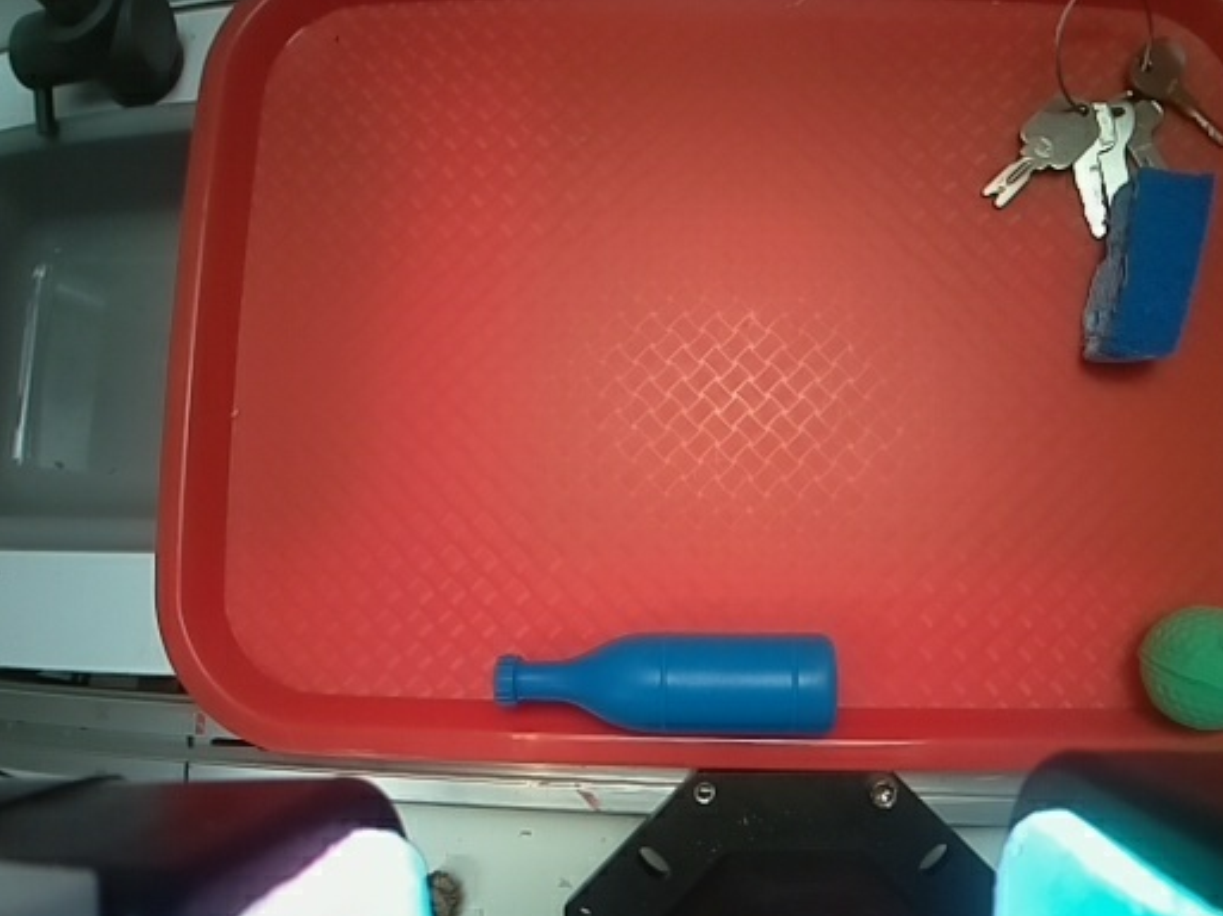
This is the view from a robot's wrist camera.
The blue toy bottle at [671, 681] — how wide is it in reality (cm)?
3.3

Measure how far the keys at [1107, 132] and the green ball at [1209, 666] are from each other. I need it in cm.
20.0

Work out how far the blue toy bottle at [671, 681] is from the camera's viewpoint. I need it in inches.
10.3

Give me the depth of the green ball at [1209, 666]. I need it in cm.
25.9

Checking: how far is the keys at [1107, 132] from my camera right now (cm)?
28.4

